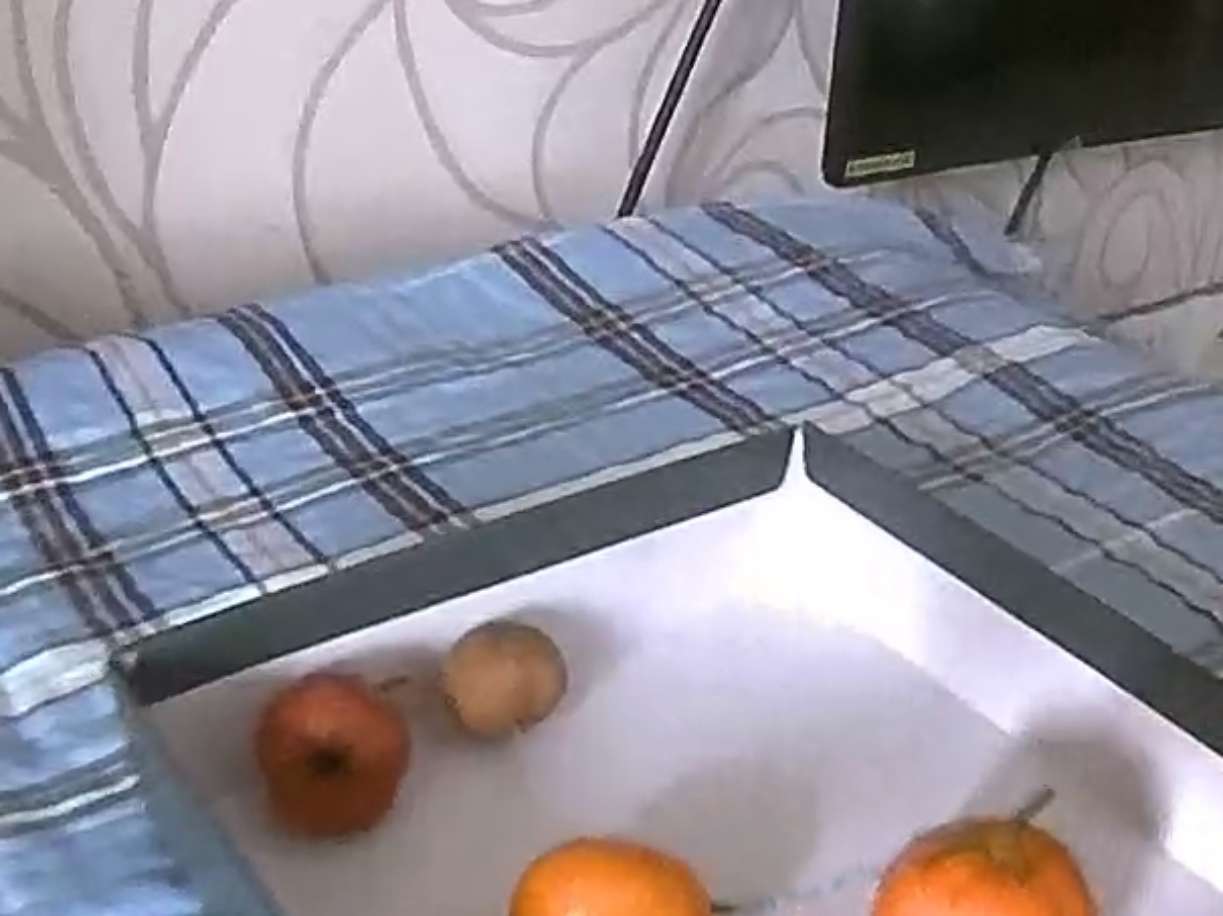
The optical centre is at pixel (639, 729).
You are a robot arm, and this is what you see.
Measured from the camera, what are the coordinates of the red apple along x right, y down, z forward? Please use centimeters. -5.6, 1.9, 28.4
